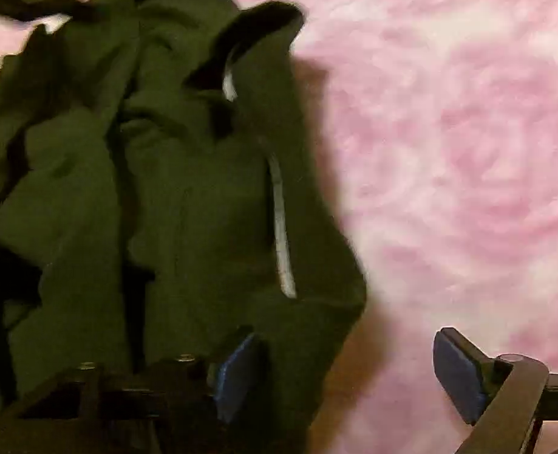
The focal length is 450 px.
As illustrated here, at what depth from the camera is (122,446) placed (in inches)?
2.29

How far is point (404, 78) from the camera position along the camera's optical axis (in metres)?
0.242

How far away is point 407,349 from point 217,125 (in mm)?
130

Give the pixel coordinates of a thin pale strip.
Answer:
(280, 221)

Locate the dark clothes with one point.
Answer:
(99,185)

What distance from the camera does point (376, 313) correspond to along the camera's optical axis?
0.667 feet

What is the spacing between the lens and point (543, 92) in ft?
0.710

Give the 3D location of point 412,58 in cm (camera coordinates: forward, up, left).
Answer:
(24.5, 9.8, -7.5)

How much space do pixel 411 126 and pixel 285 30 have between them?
84 mm

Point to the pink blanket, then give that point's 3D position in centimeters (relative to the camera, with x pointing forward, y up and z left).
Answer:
[556, 110], at (21.1, 6.4, -14.9)

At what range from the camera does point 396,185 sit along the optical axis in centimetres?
22.2

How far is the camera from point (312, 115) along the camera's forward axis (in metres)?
0.247

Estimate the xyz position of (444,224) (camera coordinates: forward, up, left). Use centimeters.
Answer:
(20.9, 0.1, -7.8)

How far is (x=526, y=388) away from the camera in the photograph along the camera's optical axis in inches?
2.85

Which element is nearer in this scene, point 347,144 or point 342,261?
point 342,261

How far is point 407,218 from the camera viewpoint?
215mm

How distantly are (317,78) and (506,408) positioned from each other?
22.2 cm

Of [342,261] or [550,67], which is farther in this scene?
[550,67]
